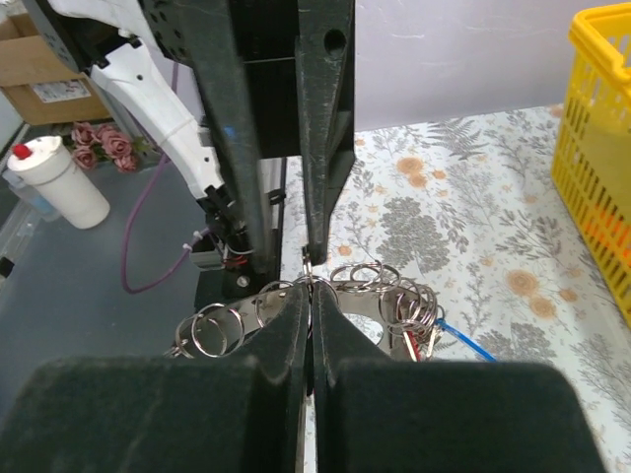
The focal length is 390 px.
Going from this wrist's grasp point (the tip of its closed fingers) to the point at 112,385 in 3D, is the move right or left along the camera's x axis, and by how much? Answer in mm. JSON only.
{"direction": "left", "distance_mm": 16}

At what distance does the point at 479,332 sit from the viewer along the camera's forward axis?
1.595ft

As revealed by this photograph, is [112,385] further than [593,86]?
No

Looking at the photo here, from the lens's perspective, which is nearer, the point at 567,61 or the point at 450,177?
the point at 450,177

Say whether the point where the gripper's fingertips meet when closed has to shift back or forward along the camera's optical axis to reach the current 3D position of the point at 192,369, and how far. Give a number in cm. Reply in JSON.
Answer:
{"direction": "back", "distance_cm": 11.5}

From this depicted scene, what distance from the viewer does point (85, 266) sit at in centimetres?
67.8

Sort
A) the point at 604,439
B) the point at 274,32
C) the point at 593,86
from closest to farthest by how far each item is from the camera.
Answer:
the point at 274,32 → the point at 604,439 → the point at 593,86

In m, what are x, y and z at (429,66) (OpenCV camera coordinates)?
(0.217, -0.333, 0.736)

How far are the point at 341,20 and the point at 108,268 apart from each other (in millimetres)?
652

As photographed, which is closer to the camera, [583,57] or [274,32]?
[274,32]

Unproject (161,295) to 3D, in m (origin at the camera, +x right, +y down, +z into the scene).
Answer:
(-0.245, 0.086, 0.610)

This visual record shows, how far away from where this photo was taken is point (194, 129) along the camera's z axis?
0.490m

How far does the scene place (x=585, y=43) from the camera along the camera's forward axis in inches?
17.16

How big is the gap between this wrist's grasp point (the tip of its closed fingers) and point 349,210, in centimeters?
50.8

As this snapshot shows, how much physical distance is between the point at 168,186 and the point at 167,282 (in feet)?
0.780

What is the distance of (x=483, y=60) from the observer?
725 mm

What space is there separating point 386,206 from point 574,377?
1.132 ft

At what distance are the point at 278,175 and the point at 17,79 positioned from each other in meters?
0.624

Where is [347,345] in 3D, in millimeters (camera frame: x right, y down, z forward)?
(7, 23, 86)

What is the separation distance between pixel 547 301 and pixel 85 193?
29.96 inches

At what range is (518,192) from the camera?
2.011 ft

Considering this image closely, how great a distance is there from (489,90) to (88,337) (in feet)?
2.787

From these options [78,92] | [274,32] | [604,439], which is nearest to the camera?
[274,32]

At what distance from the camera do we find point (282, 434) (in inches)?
2.19

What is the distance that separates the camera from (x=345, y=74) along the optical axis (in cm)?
17.5

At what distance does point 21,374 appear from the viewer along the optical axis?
56.4 cm

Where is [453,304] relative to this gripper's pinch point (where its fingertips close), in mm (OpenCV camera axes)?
(184, 65, 367)
